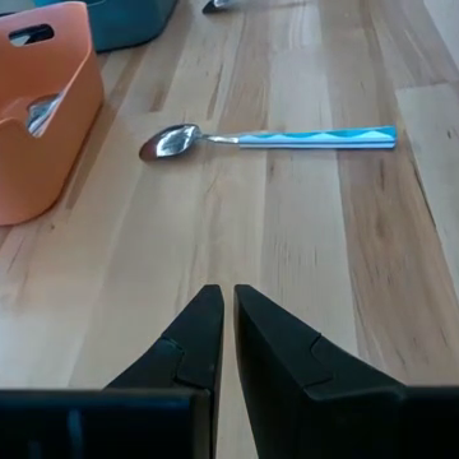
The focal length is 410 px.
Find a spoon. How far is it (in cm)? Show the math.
Pixel: (172, 140)
Endpoints: (144, 143), (396, 131)
Apparent size = √((396 - 144)² + (143 - 131)²) = 252 px
Real size ≈ 17.6 cm
Depth = focal length × real size / apparent size = 410 × 17.6 / 252 = 28.6 cm
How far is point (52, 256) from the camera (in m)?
0.264
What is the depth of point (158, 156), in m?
0.304
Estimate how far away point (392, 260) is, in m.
0.203
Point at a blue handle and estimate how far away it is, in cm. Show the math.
Pixel: (371, 138)
Endpoints: (239, 137), (395, 137)
Apparent size = 395 - 239 = 156 px
Real size ≈ 10.0 cm
Depth = focal length × real size / apparent size = 410 × 10.0 / 156 = 26.3 cm
